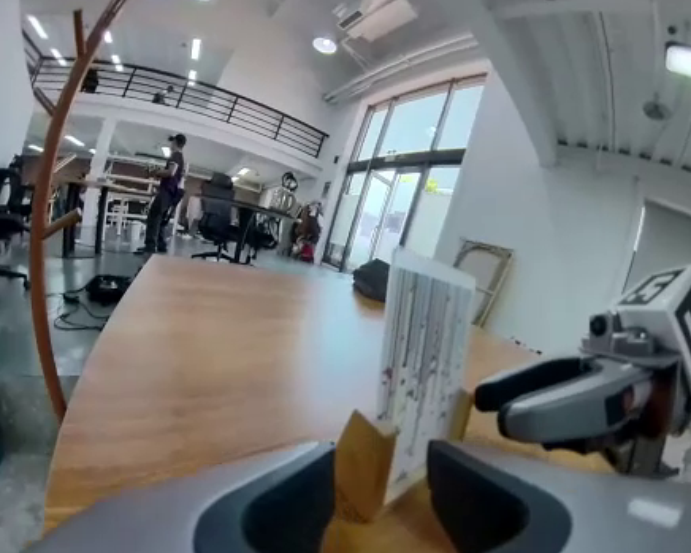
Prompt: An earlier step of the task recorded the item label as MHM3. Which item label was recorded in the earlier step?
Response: The item label recorded was MHM3.

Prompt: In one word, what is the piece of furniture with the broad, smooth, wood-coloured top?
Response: Table

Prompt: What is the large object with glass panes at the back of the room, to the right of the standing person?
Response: It is a tall set of windows with a glass door.

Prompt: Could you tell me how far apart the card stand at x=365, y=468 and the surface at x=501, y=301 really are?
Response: Approx. 3.00 m

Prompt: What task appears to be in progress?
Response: Handling a patterned white card or packet

